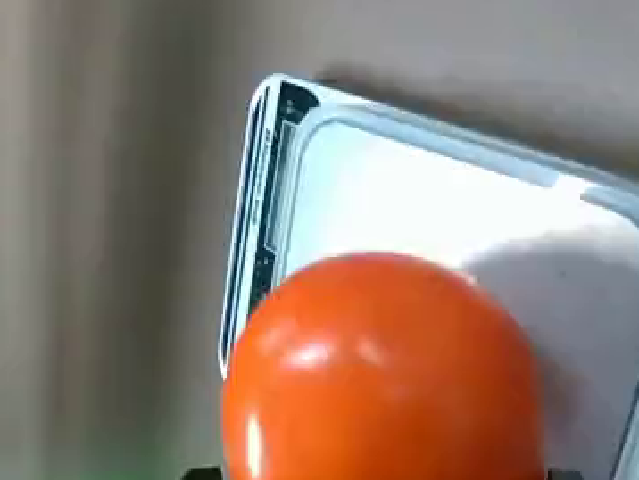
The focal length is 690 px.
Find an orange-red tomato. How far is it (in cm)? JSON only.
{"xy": [381, 420], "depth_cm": 12.6}
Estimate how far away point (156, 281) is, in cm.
39.2
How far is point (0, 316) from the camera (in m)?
0.572
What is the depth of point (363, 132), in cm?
22.1
